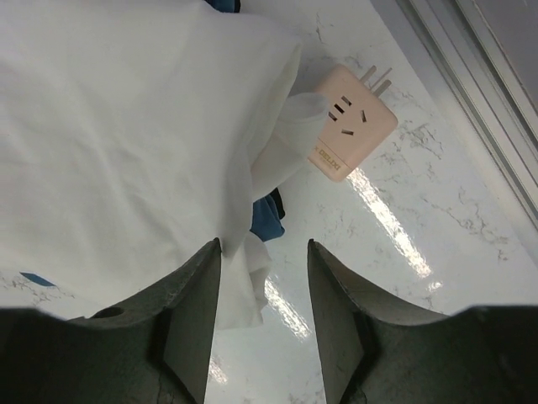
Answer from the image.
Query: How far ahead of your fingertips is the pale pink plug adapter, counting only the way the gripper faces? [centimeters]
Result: 9.2 cm
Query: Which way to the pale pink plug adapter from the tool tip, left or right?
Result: right
